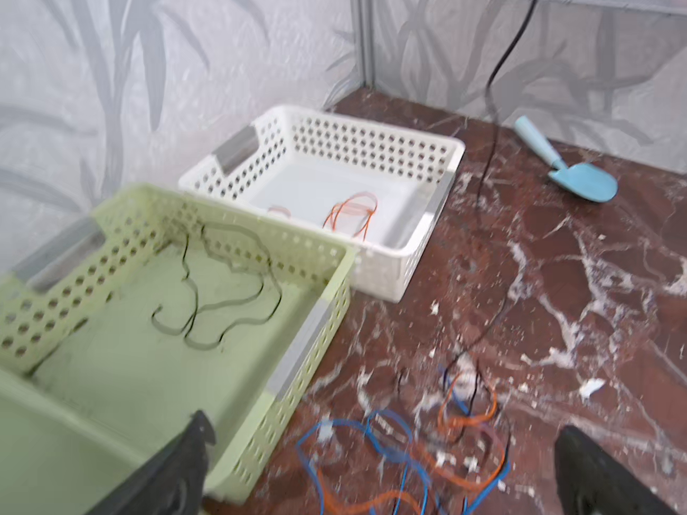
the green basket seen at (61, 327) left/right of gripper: left
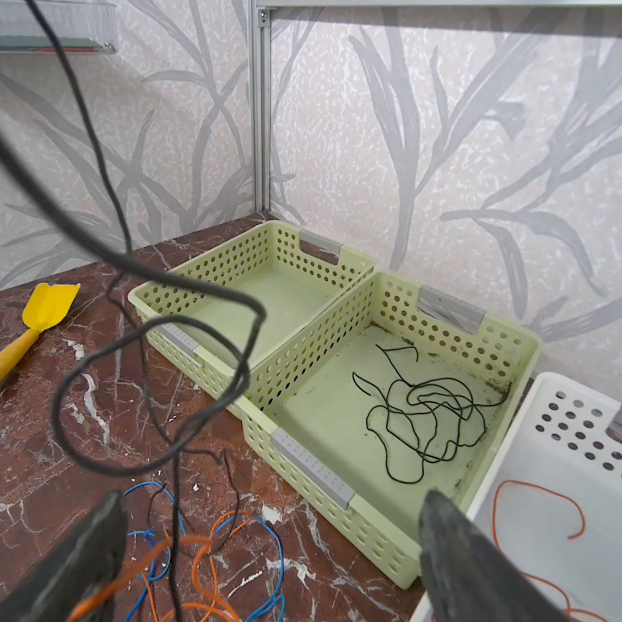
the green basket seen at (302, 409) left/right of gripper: right
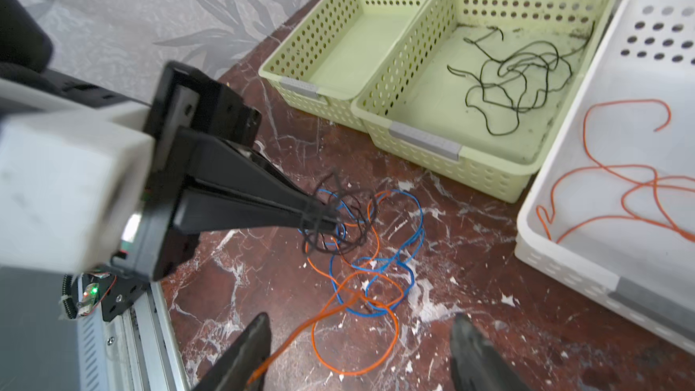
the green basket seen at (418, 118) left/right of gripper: right
